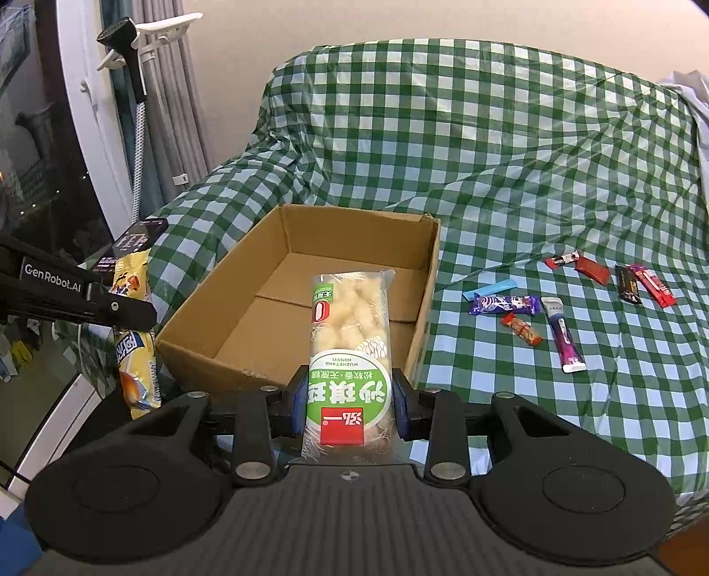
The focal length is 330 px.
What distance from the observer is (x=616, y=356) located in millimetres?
383

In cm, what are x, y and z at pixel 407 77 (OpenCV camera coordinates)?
(12.6, -48.9, 62.0)

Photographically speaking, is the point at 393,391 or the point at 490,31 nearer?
the point at 393,391

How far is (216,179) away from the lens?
595 mm

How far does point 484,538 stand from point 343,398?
83 millimetres

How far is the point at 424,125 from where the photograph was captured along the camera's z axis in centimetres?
65.6

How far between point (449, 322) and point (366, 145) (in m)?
0.461

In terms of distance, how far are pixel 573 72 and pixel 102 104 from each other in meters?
1.339

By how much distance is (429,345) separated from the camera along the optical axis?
1.493ft

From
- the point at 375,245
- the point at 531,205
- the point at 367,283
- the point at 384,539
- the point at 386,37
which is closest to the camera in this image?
the point at 384,539

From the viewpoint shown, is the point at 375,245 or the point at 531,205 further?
the point at 531,205

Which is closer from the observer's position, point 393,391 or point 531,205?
point 393,391

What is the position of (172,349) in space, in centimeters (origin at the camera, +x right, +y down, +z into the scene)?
(-19.0, 5.7, 31.2)

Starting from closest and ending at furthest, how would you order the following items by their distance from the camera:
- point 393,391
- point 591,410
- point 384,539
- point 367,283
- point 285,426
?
point 384,539 → point 285,426 → point 393,391 → point 367,283 → point 591,410

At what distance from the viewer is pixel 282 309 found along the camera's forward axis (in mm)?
494

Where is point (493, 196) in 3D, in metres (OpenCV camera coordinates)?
(0.286, -0.201, 0.602)

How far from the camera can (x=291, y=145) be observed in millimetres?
727

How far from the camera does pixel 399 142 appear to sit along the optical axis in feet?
2.260

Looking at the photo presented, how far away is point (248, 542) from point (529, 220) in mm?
698

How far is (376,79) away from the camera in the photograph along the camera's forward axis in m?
0.641

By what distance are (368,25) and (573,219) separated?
0.696m

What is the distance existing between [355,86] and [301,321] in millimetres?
561

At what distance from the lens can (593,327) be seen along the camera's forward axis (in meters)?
0.439
